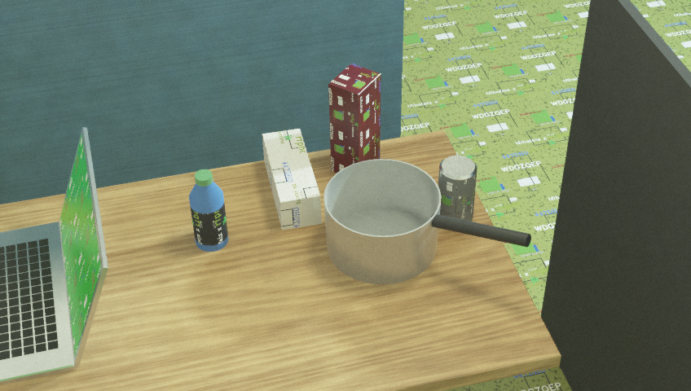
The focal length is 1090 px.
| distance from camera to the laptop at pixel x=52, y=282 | 1.85 m |
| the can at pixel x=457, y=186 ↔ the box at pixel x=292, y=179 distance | 0.30 m |
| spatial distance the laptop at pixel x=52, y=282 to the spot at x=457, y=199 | 0.71 m |
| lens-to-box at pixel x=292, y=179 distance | 1.96 m |
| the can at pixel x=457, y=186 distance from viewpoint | 1.89 m |
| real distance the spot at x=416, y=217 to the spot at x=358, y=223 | 0.11 m |
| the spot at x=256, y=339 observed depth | 1.77 m |
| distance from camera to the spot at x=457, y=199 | 1.91 m |
